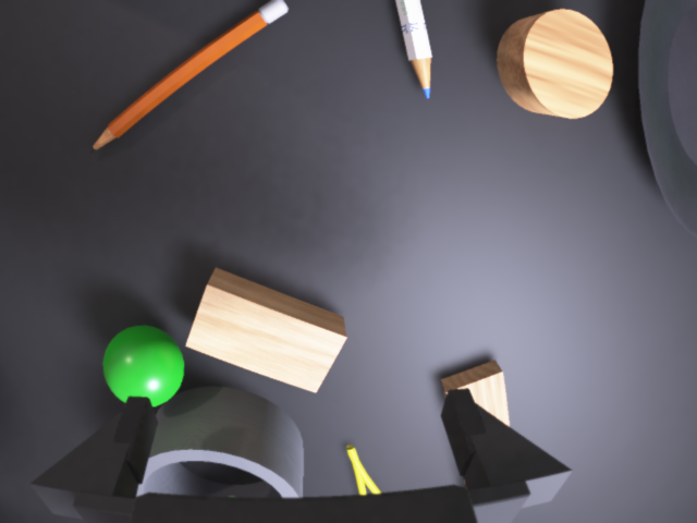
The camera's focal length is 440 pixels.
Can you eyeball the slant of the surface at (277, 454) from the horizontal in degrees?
90
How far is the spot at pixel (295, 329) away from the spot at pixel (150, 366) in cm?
7
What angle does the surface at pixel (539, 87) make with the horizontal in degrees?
1
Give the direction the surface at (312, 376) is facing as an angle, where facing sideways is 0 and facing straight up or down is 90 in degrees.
90
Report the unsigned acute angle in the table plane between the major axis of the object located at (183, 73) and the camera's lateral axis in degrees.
32
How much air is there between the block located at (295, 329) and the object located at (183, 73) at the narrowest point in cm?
7
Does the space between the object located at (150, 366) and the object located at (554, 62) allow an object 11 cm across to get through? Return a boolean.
true
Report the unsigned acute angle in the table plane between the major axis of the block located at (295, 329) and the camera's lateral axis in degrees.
25
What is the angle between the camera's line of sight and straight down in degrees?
22
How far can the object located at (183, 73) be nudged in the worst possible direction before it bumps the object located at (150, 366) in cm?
8
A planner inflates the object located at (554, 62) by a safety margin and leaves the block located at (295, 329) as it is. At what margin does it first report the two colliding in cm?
13
